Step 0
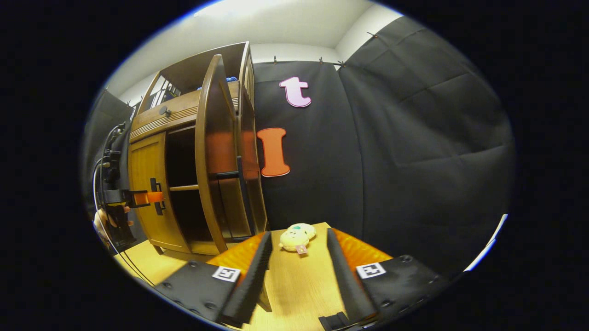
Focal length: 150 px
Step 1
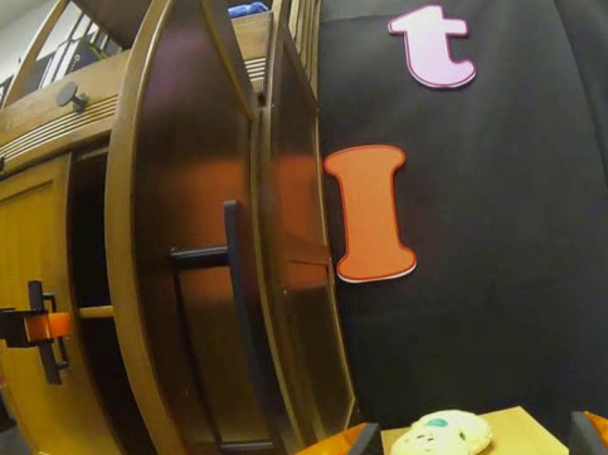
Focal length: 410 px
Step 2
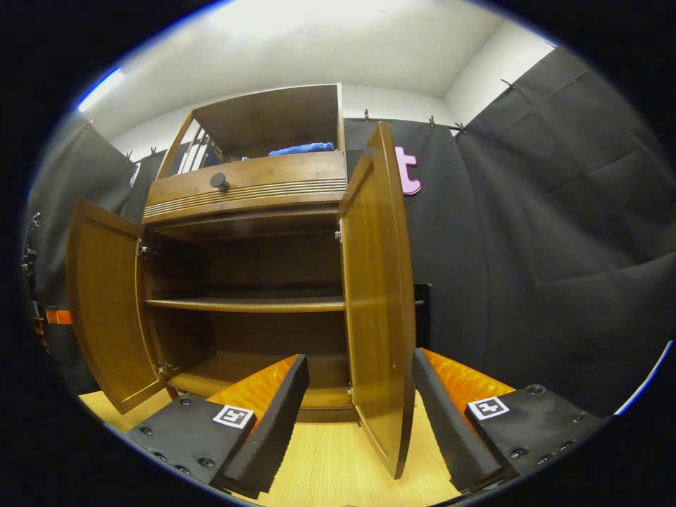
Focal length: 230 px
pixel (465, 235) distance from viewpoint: 94 cm
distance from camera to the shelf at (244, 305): 45 cm
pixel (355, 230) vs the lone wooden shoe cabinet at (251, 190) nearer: Pixel (355, 230)
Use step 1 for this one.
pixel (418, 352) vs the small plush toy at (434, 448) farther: Pixel (418, 352)
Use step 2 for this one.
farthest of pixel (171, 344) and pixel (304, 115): Pixel (304, 115)
